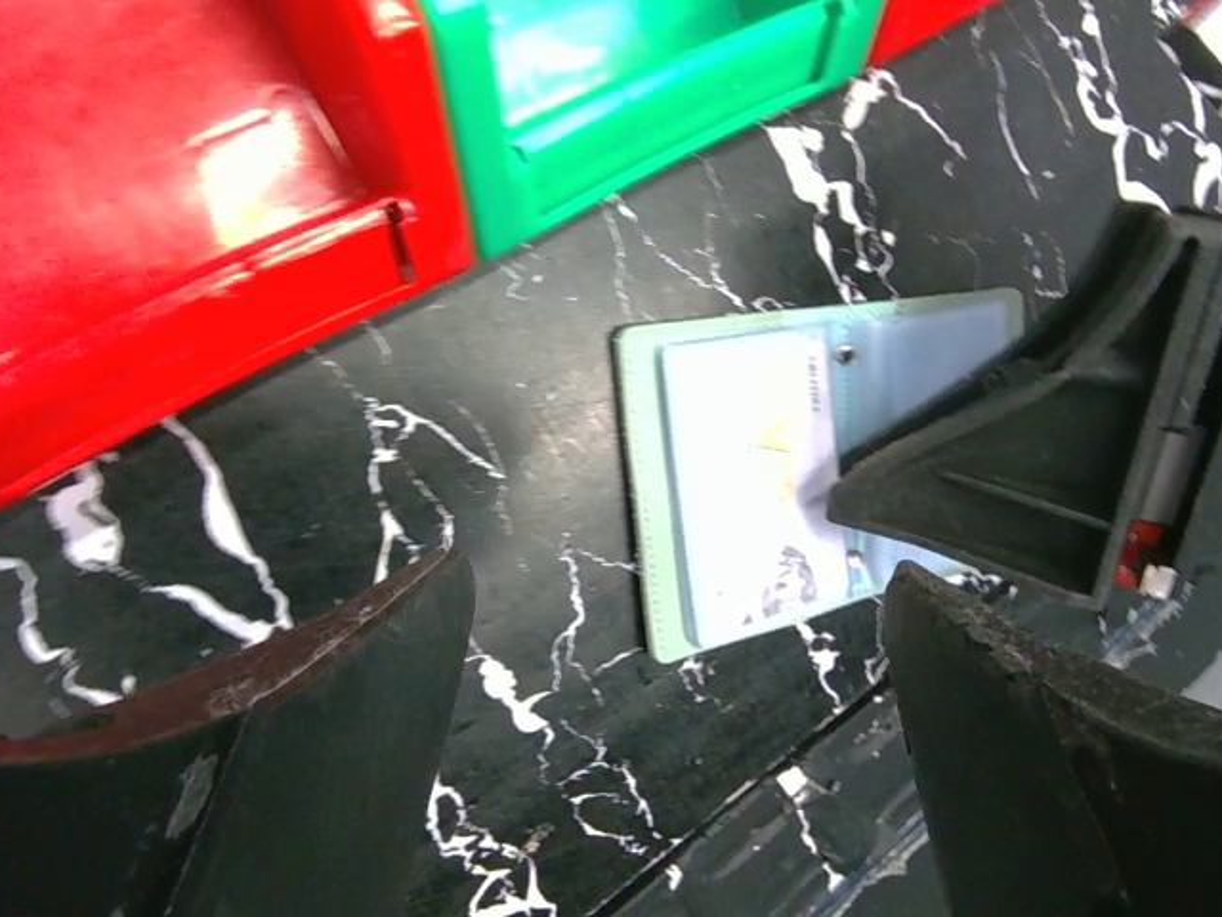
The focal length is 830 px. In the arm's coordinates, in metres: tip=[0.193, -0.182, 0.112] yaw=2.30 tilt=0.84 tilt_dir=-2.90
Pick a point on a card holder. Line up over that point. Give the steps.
Card holder: pixel (904, 348)
Spot straight below the gripper: (515, 478)
Offset right in the picture: about 0.135 m
Offset up in the picture: about 0.035 m
Picture right, in the arm's axes = (cos(yaw), sin(yaw)) = (cos(2.30), sin(2.30)) = (-0.666, 0.746)
Picture up, in the arm's axes = (-sin(yaw), cos(yaw)) = (-0.746, -0.666)
Move = offset right * picture right + offset up * picture up = 0.135 * (-0.666, 0.746) + 0.035 * (-0.746, -0.666) = (-0.116, 0.077) m
Target = tip + move = (0.193, -0.182) + (-0.116, 0.077) = (0.077, -0.105) m
Distance to move = sqrt((-0.116)^2 + 0.077^2) = 0.139 m
Already lined up (within 0.02 m)? 0.139 >= 0.02, so no
